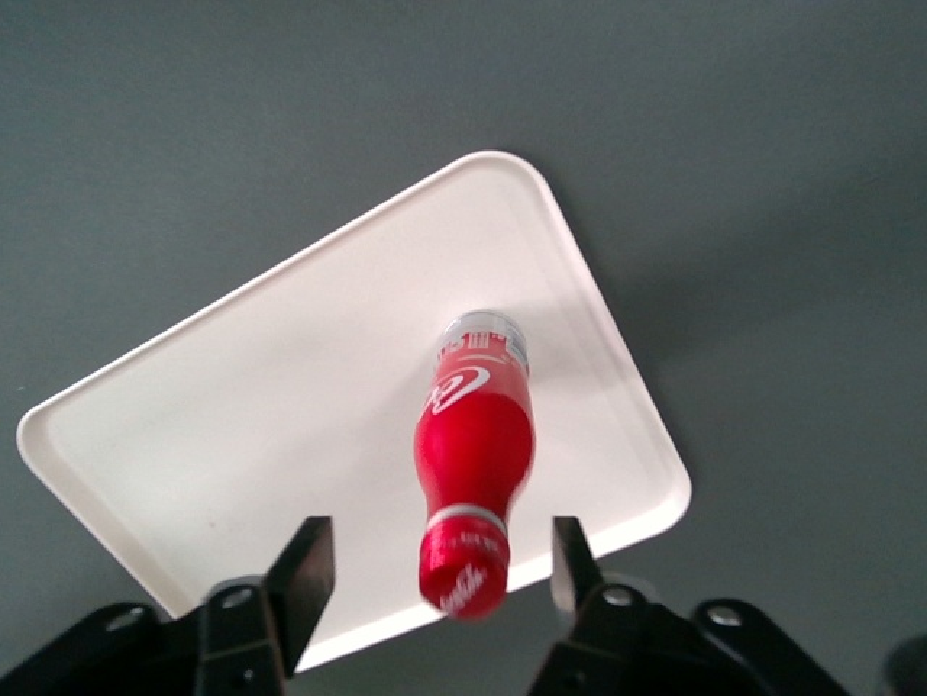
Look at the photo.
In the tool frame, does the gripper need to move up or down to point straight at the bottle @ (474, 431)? It's up in the gripper's frame.
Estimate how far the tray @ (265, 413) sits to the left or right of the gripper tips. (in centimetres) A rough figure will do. Looks like 11 cm to the left.
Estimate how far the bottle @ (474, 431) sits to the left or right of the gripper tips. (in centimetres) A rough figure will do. Looks like 1 cm to the right.
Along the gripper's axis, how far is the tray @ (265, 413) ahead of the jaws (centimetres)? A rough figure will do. Around 18 cm forward.
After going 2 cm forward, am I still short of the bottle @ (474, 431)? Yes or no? yes
